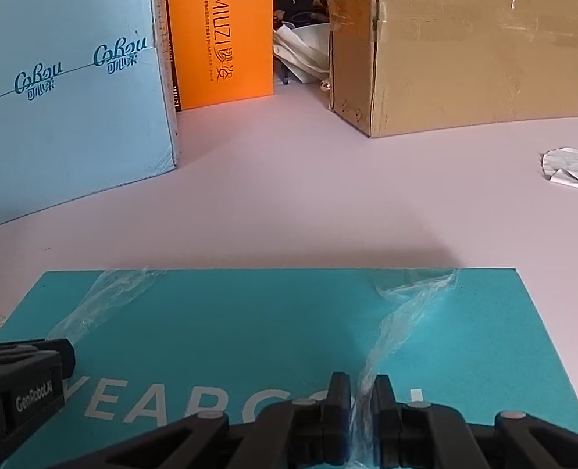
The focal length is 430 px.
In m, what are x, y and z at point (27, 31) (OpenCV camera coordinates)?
(-0.253, -0.195, 0.321)

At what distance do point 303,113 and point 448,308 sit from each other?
44.2 cm

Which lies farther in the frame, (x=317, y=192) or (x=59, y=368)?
(x=317, y=192)

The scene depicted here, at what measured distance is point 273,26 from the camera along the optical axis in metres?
0.581

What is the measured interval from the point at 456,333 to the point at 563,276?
0.538ft

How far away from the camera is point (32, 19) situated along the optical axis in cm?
31.8

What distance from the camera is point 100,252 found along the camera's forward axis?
34.3 cm

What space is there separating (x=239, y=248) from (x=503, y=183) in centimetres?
26.1

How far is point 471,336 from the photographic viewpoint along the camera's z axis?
167 millimetres

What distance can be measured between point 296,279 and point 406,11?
337 millimetres

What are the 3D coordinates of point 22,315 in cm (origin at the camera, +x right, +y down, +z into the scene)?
(-15.2, 4.0, 20.8)

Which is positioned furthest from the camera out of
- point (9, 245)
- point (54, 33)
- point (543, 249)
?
point (9, 245)

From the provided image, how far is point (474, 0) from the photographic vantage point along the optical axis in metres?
0.413

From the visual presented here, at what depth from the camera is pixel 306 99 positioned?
62.3cm

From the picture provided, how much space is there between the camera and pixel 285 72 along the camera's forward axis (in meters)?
0.700

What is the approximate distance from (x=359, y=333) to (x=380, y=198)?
0.708 ft

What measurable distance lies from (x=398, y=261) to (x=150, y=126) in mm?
280

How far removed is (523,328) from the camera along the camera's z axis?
0.167 m

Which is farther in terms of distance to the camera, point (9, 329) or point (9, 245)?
point (9, 245)

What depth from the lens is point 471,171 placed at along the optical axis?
0.409 m

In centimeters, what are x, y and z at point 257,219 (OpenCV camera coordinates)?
(-2.6, -1.3, 36.0)

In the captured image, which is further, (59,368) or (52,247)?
(52,247)

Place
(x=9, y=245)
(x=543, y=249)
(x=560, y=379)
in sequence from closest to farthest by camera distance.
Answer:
(x=560, y=379)
(x=543, y=249)
(x=9, y=245)
